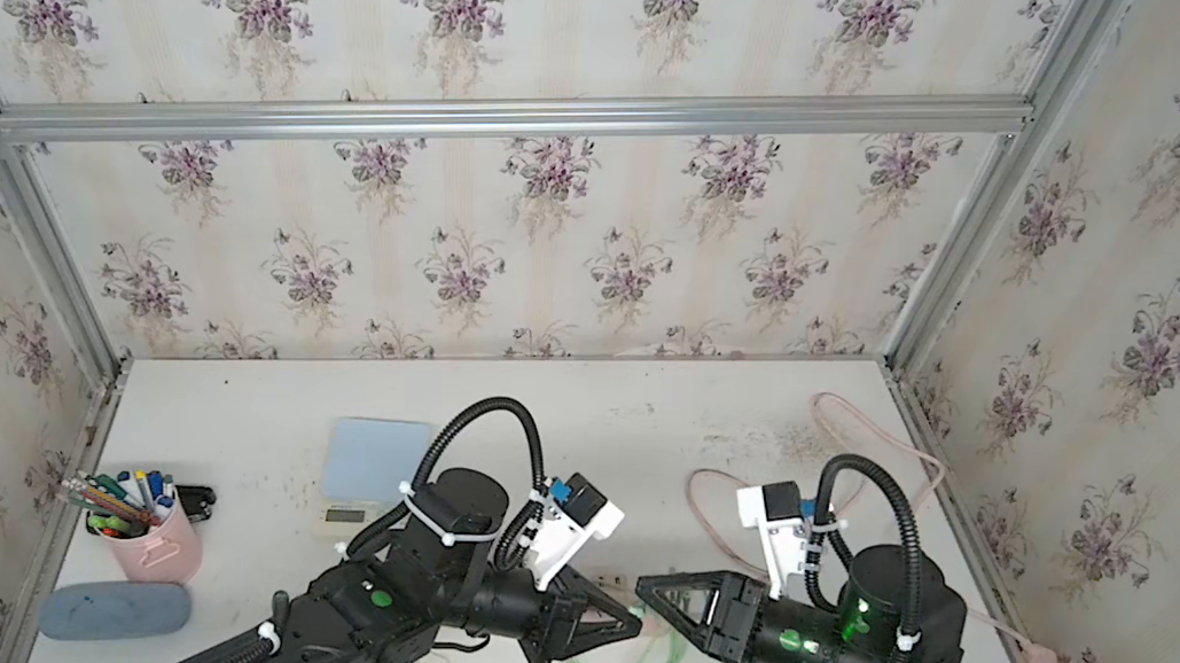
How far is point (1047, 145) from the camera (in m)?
0.972
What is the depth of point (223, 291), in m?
1.167
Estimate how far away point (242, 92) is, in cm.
95.9
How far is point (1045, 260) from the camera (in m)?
0.988
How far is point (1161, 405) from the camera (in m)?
0.842
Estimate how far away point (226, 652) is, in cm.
51.2
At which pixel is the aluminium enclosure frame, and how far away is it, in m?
(1023, 121), 0.960 m
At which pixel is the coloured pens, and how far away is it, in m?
(125, 502), 0.940 m
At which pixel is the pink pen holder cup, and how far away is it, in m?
(169, 551), 0.924 m
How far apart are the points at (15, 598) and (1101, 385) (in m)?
1.265
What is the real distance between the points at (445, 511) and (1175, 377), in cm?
74.8
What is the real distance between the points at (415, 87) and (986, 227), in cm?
73.7
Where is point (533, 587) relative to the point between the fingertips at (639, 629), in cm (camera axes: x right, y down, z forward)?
-9.1, -4.3, -4.5
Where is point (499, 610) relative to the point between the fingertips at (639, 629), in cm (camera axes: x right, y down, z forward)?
-11.9, -2.7, -5.7
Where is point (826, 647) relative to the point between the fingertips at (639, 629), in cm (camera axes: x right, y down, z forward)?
11.3, -1.1, -10.9
